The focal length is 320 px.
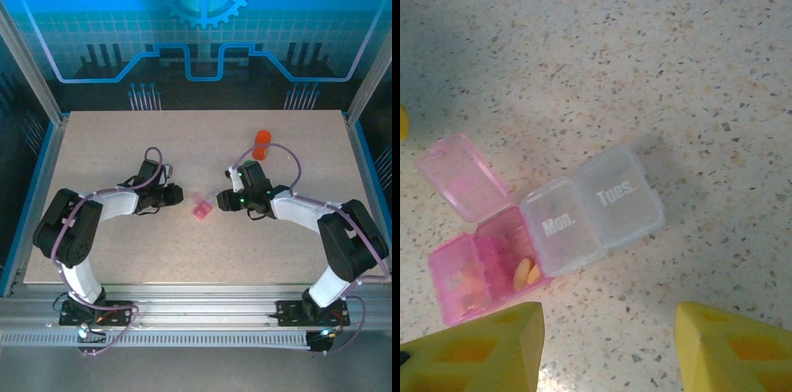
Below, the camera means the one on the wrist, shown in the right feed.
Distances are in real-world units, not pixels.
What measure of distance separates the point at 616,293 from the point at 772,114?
109 mm

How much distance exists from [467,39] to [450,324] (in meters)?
0.178

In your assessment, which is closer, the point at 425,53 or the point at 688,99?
the point at 688,99

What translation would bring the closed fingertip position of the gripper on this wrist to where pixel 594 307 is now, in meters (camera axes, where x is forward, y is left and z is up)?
(0.059, 0.005, -0.017)

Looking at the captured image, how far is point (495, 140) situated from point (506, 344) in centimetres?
14.5

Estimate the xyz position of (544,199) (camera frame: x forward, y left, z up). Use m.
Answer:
(0.148, 0.024, -0.002)

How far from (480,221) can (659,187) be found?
9.9 cm

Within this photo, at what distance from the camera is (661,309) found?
14.1cm

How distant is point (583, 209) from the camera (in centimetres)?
14.0

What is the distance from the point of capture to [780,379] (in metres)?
0.057

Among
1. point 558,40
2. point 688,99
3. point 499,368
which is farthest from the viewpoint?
point 558,40

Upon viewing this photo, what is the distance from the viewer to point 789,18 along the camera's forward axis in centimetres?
14.9

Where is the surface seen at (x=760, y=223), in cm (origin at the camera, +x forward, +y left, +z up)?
(13.5, -7.1, -1.2)

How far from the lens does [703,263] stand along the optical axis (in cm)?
14.0

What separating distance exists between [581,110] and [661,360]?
129mm

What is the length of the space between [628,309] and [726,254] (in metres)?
0.050

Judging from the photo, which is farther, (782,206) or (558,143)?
(558,143)

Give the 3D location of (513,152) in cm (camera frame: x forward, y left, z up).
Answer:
(18.4, 4.7, 2.5)

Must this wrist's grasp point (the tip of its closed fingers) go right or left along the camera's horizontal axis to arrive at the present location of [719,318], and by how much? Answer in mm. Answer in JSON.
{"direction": "right", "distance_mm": 26}

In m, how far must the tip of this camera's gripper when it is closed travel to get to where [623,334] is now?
0.059

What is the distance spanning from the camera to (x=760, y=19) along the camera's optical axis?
0.503ft

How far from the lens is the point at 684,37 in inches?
6.47

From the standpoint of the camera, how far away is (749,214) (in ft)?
0.452

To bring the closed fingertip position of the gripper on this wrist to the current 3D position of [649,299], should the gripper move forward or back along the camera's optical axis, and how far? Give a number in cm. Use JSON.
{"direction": "forward", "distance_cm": 5.1}

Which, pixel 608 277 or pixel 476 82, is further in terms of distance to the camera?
pixel 476 82

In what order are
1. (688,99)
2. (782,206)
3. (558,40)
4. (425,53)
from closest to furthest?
(782,206) → (688,99) → (558,40) → (425,53)

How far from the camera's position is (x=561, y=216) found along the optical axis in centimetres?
14.2
